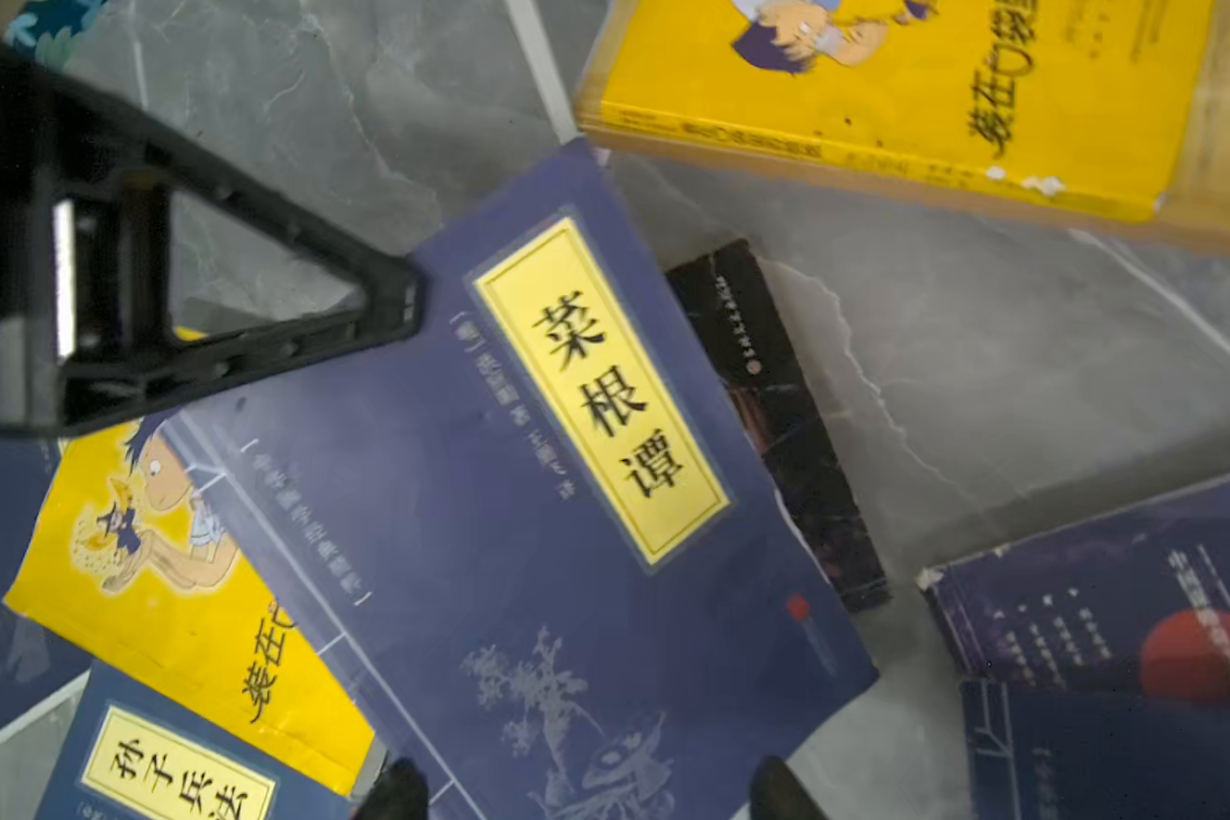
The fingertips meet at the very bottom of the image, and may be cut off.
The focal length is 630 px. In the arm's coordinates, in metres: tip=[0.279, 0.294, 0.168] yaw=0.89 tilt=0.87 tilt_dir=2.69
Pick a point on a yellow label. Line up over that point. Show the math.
Yellow label: pixel (604, 392)
Where the gripper would land: (661, 743)
Gap right in the picture ~ -0.005 m
Gap up in the picture ~ 0.086 m
Picture right, in the arm's axes = (cos(yaw), sin(yaw)) = (cos(0.89), sin(0.89)) = (0.629, 0.777)
Picture up, in the arm's axes = (-sin(yaw), cos(yaw)) = (-0.777, 0.629)
Move = gap right * picture right + gap up * picture up = -0.005 * (0.629, 0.777) + 0.086 * (-0.777, 0.629) = (-0.070, 0.050) m
New position = tip + move = (0.279, 0.294) + (-0.070, 0.050) = (0.209, 0.344) m
Length of the move = sqrt((-0.070)**2 + 0.050**2) = 0.086 m
Lined up to begin with (within 0.02 m)? 0.086 >= 0.02, so no
